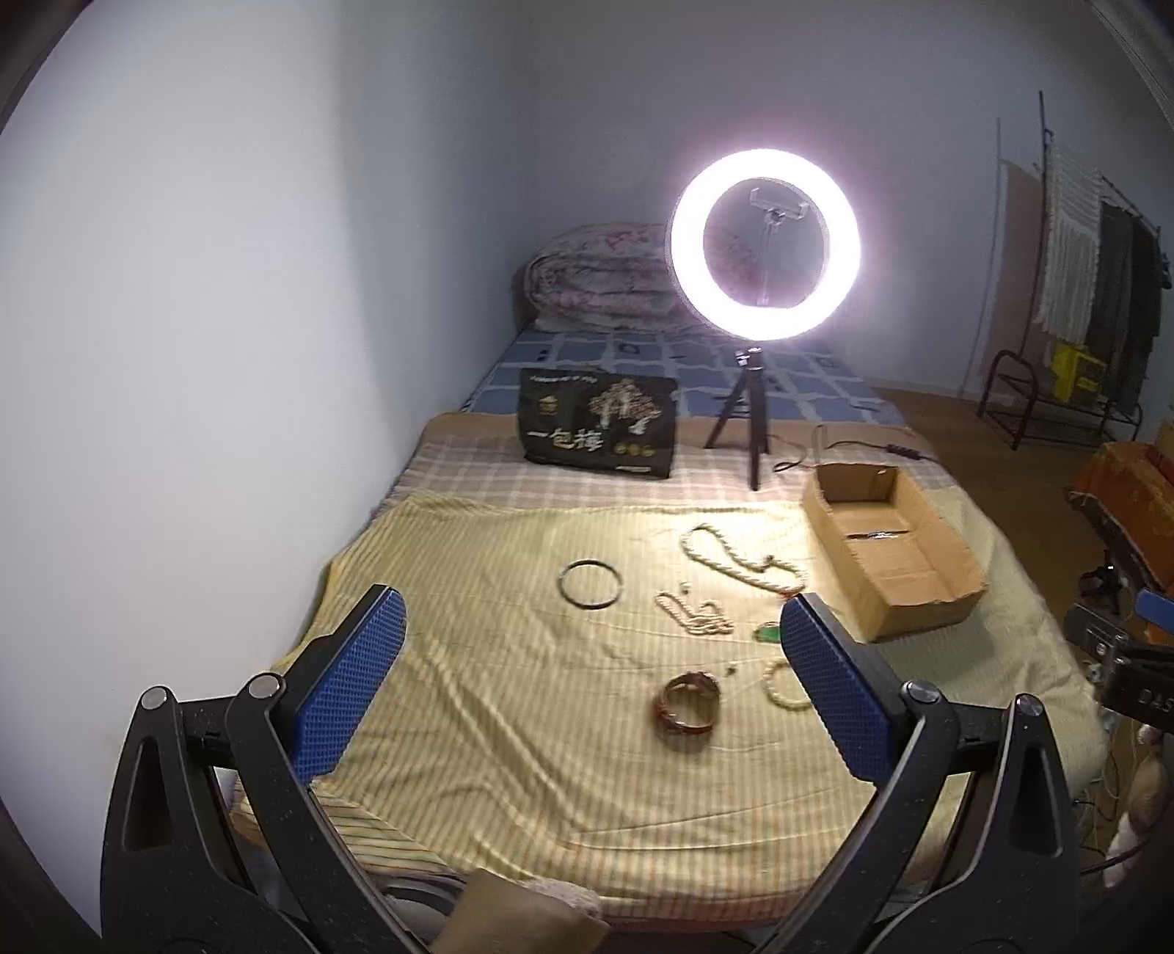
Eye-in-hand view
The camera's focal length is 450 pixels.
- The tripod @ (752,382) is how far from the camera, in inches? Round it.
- About 24 in.
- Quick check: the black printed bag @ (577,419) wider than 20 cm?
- nope
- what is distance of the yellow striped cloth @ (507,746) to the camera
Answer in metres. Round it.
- Estimated at 0.33 m.
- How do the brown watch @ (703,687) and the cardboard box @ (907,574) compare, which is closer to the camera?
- I'd say the brown watch.
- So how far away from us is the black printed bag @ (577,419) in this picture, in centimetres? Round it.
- Somewhere near 66 cm.
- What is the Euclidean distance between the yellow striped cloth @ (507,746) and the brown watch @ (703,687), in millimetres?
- They're about 182 mm apart.
